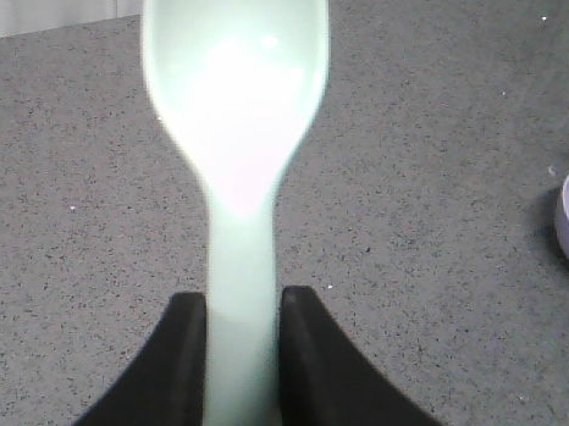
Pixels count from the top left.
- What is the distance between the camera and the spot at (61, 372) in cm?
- Roughly 43 centimetres.
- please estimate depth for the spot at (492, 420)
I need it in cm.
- It's about 46 centimetres away.
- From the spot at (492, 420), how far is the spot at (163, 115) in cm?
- It comes to 41 centimetres.
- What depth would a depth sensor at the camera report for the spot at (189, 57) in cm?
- Depth: 15 centimetres.
